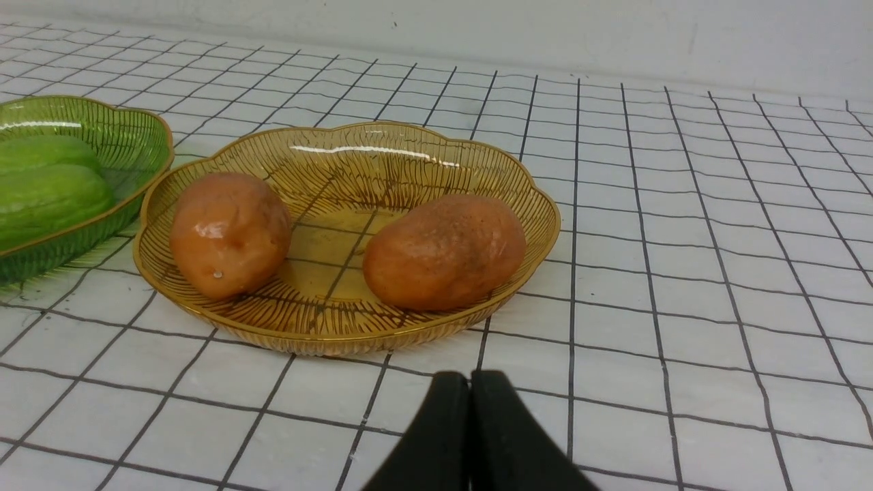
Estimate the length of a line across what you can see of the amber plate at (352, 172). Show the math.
True size ≈ 24.5 cm
Edge pixels: (133, 254), (559, 224)
Size in pixels = √((559 - 133)² + (254 - 224)²) = 427 px
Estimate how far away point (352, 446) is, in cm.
28.6
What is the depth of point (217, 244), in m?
0.32
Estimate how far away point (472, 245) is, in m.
0.33
